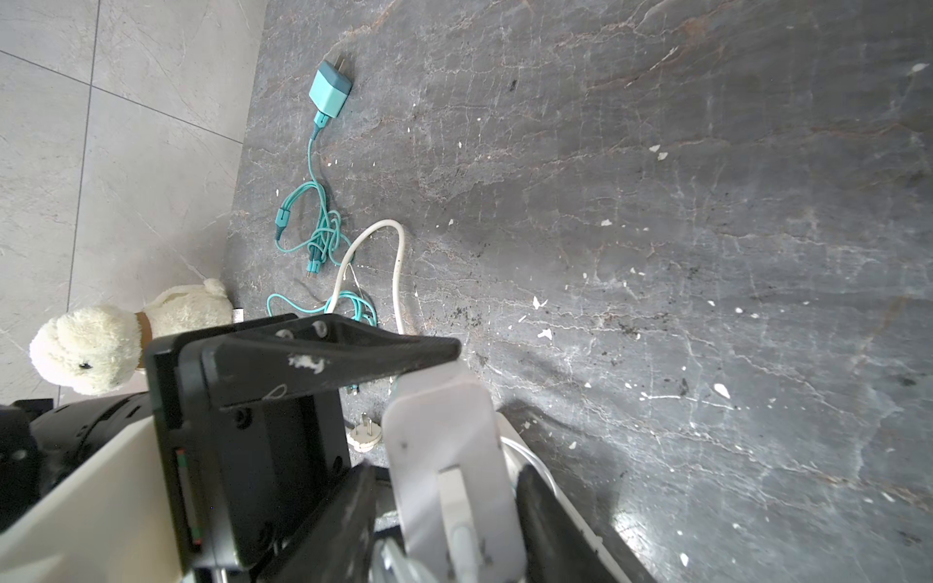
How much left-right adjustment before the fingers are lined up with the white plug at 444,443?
0.002 m to the left
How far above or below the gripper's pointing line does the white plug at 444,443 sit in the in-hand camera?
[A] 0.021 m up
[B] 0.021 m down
[A]
